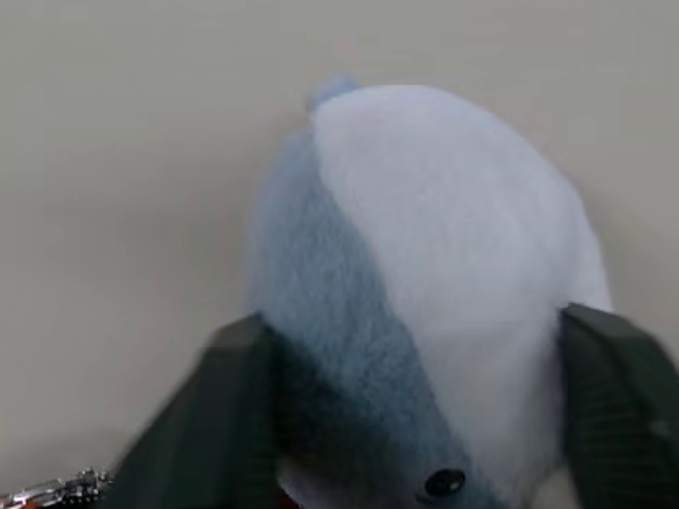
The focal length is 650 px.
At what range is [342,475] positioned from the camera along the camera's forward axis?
90 millimetres

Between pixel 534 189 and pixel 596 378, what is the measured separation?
30 mm

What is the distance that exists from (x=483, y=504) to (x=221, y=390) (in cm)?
4.2

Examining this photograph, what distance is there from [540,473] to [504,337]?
0.021 metres

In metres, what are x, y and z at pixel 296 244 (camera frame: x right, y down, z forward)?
(-0.006, -0.001, 0.091)

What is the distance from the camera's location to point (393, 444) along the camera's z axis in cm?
8.5

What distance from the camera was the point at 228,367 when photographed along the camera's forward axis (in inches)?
2.90

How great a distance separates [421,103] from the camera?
0.100 m

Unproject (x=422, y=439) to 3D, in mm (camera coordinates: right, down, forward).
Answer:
(11, 24, 84)

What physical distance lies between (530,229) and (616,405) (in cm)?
2.7

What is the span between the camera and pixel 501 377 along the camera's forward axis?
85mm

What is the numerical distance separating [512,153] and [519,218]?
13 mm

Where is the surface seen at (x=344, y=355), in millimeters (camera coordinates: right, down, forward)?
(1, 13, 85)

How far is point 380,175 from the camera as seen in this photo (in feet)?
0.295

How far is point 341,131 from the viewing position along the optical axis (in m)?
0.094

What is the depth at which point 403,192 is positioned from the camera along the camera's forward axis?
0.290ft

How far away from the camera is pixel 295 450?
0.091 m
